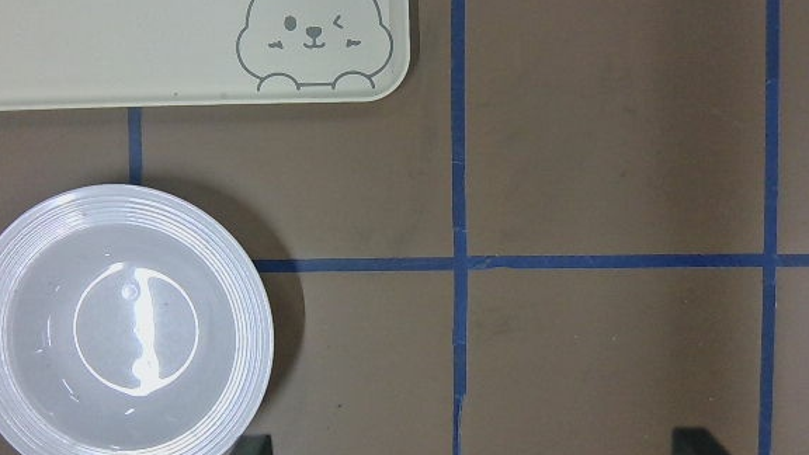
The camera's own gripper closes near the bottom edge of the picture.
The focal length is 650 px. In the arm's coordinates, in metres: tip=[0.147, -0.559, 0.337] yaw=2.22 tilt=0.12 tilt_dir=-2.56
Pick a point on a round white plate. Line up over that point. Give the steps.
Round white plate: at (122, 323)
Going straight down, the gripper lands at: (434, 291)
Offset right in the image ≈ -0.236 m
Offset up in the image ≈ -0.018 m
Image right, in the arm's axes = (cos(yaw), sin(yaw)) = (cos(2.22), sin(2.22)) = (-0.605, 0.797)
Image up, in the arm's axes = (-sin(yaw), cos(yaw)) = (-0.797, -0.605)
Move = offset right * image right + offset up * image up = -0.236 * (-0.605, 0.797) + (-0.018) * (-0.797, -0.605) = (0.157, -0.177) m
Target = tip + move = (0.147, -0.559) + (0.157, -0.177) = (0.304, -0.736) m
Length of the move = sqrt(0.157^2 + (-0.177)^2) = 0.237 m
Lined up already (within 0.02 m)? 0.237 >= 0.02, so no
